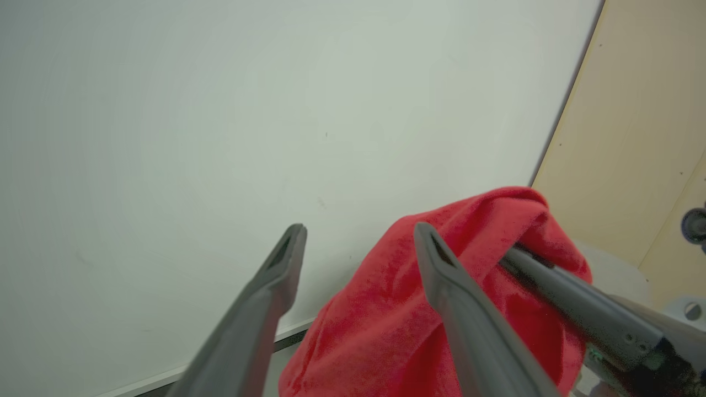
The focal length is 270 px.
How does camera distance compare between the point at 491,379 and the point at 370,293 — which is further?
the point at 370,293

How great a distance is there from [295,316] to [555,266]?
2.311ft

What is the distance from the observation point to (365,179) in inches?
27.95

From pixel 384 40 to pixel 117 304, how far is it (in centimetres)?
72.5

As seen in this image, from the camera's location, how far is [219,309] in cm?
57.2

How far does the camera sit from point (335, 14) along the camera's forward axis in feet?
1.624

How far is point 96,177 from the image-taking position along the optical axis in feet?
1.207

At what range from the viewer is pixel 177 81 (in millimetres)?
389

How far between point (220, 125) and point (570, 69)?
152.2 centimetres

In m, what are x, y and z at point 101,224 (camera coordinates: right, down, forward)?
(-0.380, 0.022, 0.391)

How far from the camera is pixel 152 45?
35.5 centimetres

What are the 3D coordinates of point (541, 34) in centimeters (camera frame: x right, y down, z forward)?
(68.2, -63.8, 94.0)

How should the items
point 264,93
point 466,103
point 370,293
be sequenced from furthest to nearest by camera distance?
point 466,103
point 264,93
point 370,293

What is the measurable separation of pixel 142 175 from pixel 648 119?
142.4 cm

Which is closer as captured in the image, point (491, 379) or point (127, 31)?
point (491, 379)

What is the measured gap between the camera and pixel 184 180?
44.2cm

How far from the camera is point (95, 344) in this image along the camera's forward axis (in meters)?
0.441

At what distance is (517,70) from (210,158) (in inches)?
41.37

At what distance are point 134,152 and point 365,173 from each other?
47.6cm

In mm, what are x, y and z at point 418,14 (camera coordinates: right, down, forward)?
(151, -451, 607)

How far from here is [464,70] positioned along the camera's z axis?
30.62 inches

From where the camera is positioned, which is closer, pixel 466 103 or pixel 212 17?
pixel 212 17

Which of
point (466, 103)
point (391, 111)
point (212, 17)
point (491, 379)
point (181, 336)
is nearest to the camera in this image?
point (491, 379)
